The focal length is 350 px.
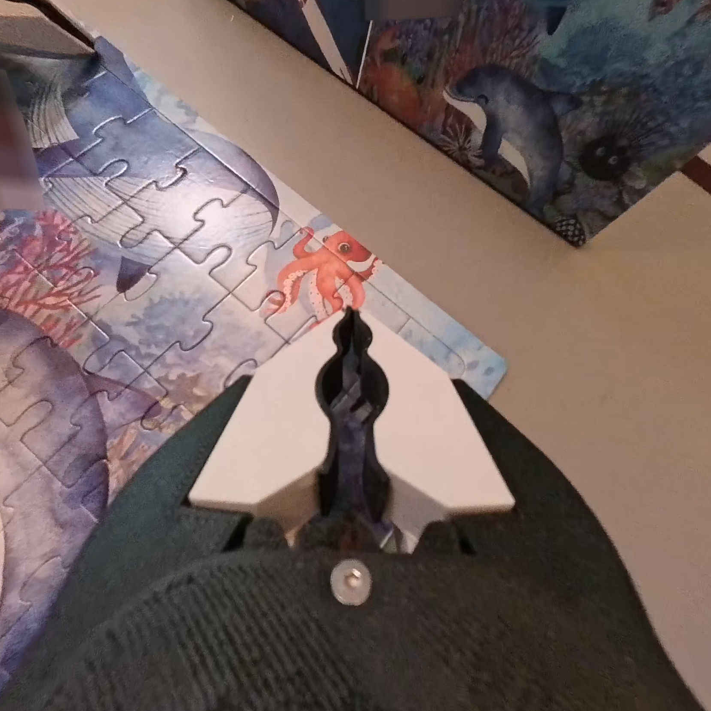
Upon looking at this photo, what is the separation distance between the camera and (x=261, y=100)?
0.598 feet

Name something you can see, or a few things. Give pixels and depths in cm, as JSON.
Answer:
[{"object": "ocean jigsaw puzzle", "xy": [173, 269], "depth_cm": 15.4}, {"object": "puzzle box", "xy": [522, 63], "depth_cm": 14.0}]

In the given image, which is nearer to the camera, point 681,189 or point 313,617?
point 313,617

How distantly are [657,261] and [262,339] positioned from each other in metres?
0.211

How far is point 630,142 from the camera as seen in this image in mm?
138

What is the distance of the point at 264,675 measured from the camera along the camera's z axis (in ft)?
0.142

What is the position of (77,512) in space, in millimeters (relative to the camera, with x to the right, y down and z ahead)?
(-102, 56, 128)

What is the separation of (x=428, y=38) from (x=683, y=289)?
0.593ft

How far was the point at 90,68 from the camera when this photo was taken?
174 millimetres

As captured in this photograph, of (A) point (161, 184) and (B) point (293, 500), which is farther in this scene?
(A) point (161, 184)

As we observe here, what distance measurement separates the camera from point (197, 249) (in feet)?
0.517

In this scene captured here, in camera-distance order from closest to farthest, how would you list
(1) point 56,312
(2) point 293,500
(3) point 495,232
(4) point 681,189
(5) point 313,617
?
(5) point 313,617 < (2) point 293,500 < (1) point 56,312 < (3) point 495,232 < (4) point 681,189

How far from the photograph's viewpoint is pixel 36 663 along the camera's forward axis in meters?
0.047

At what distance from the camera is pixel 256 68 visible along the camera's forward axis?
187 millimetres

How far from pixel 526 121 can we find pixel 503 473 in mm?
163

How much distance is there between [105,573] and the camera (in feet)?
0.182

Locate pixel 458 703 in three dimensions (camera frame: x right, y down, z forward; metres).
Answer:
(0.012, 0.039, 0.041)

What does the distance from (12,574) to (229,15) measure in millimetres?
288
